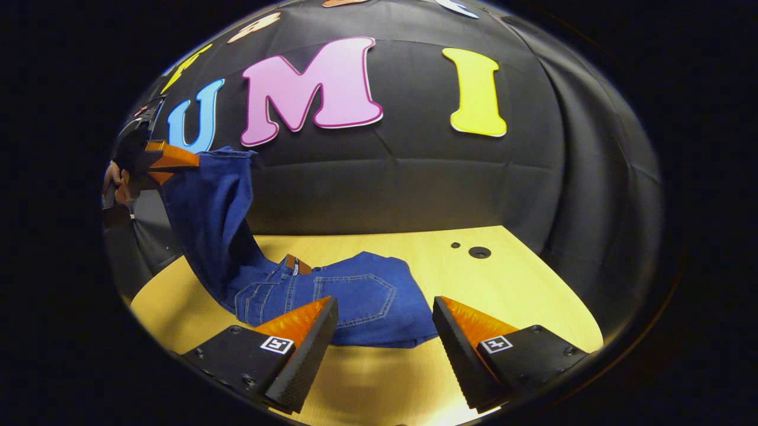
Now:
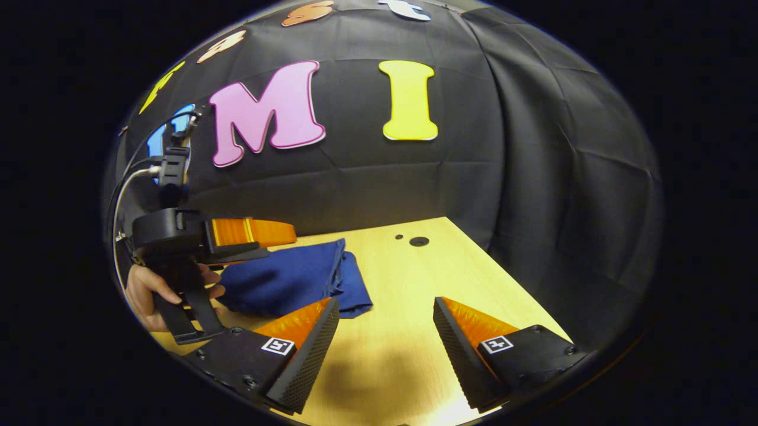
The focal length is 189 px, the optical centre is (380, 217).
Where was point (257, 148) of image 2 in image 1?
[296, 126]
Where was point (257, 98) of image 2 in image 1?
[300, 71]
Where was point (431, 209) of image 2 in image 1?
[490, 216]
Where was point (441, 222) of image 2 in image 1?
[500, 232]
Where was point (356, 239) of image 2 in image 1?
[405, 244]
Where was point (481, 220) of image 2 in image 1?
[536, 233]
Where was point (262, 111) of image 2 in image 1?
[305, 84]
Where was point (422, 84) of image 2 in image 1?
[489, 76]
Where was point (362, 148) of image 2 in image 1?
[425, 137]
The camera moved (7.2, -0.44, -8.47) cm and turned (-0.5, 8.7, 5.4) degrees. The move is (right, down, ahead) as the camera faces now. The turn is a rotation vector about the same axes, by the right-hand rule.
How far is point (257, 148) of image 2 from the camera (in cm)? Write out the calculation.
In image 1: (296, 126)
Lens distortion: too large to triangulate
Depth: about 42.2 cm
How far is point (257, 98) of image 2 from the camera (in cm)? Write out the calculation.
In image 1: (300, 71)
Lens distortion: too large to triangulate
Depth: about 34.3 cm
